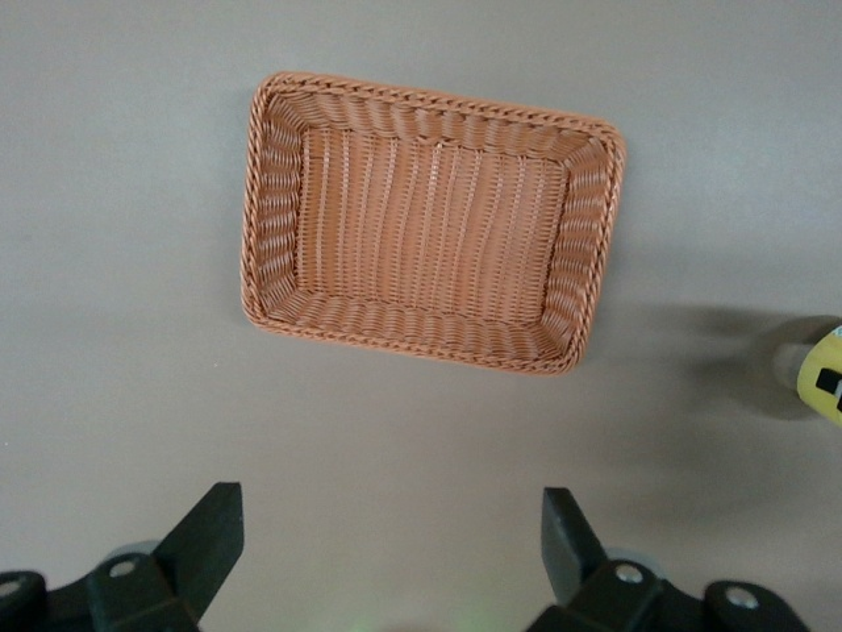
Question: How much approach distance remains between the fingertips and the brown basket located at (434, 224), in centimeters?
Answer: I'd say 38 centimeters.

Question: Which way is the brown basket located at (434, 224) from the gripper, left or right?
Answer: From what I can see, right.

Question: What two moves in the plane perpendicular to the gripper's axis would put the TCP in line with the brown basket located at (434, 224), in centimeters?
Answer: Move 2 centimeters to the right and 13 centimeters up.

